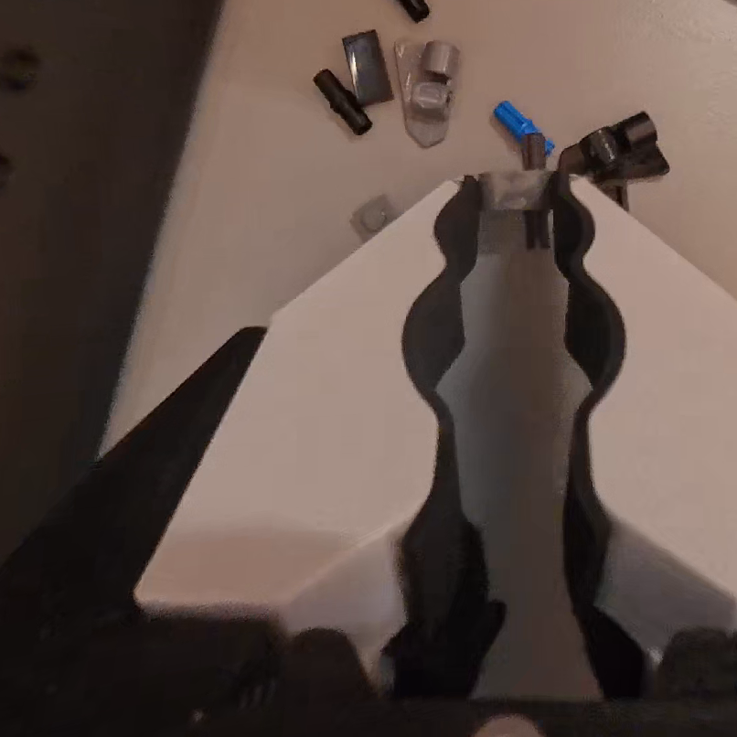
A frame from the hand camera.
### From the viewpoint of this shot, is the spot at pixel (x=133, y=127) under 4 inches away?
No

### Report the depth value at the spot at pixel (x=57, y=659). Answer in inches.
About 2.7 inches

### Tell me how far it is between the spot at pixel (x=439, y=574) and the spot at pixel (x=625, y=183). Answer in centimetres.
About 10.5 centimetres

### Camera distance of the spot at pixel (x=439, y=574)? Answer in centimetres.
About 8.1 centimetres

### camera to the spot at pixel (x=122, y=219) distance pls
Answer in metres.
About 0.169 metres

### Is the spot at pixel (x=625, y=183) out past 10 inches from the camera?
No

